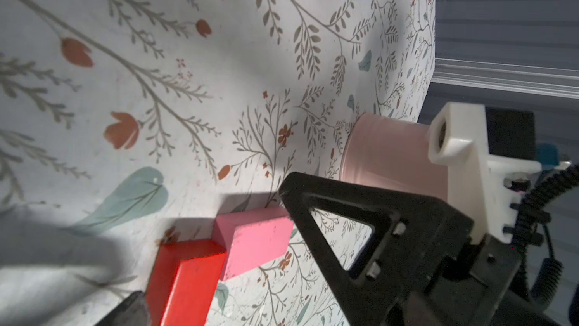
In this image, the depth of the small rectangular building block at (187,267) is roughly 0.11 m.
With the gripper as reference, the small rectangular building block at (187,267) sits to the left.
